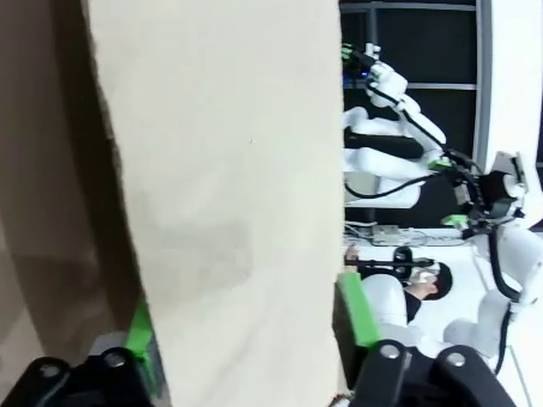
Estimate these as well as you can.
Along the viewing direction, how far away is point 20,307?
12.9 cm
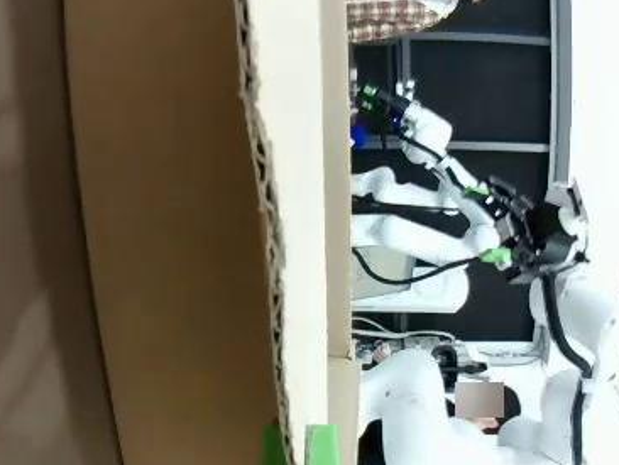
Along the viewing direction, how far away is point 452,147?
477.1 cm
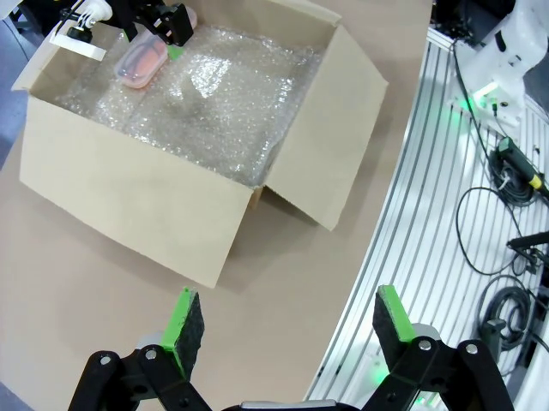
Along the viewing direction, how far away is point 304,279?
39.4 cm
